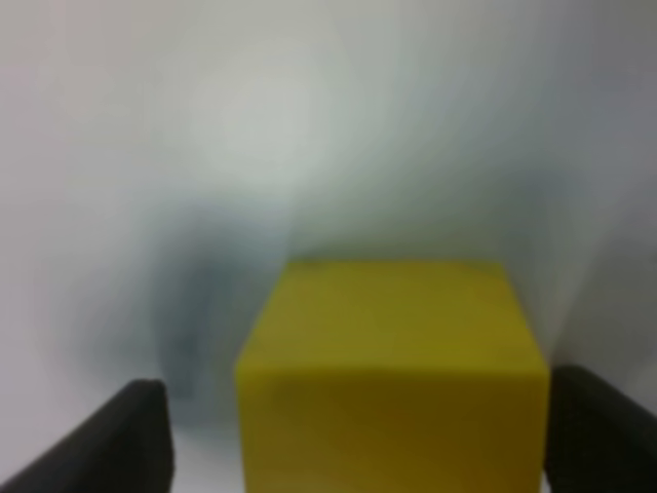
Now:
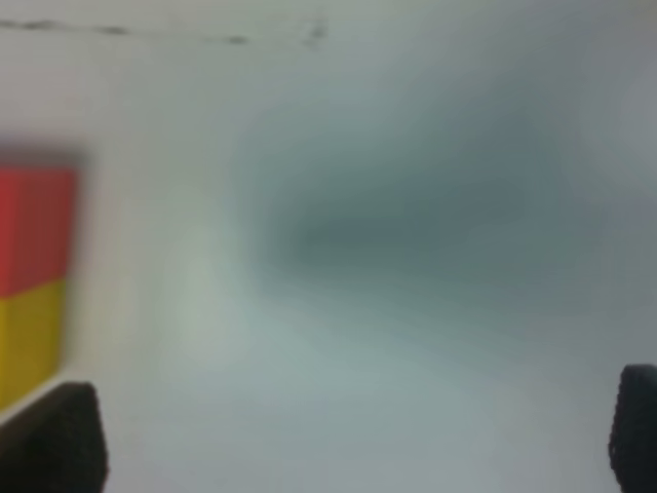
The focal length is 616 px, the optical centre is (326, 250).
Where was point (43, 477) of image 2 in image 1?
on the gripper
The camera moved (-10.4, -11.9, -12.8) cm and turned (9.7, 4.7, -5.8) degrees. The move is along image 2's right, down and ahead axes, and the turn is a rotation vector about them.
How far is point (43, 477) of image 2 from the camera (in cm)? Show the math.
Match in image 1: it moves with the camera, so can't triangulate
Depth ≈ 9.9 cm
